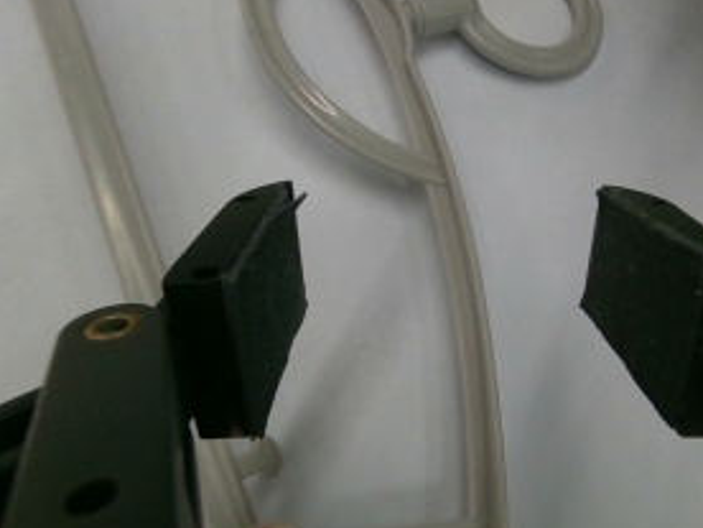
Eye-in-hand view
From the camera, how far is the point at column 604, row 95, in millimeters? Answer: About 197 mm
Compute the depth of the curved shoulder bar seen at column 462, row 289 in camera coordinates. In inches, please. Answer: About 6.3 in
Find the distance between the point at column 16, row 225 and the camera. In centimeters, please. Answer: About 16.1 cm
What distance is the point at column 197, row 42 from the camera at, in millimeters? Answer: About 187 mm
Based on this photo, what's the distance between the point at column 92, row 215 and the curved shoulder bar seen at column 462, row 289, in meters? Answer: About 0.107 m
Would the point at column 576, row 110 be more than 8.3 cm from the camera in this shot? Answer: Yes
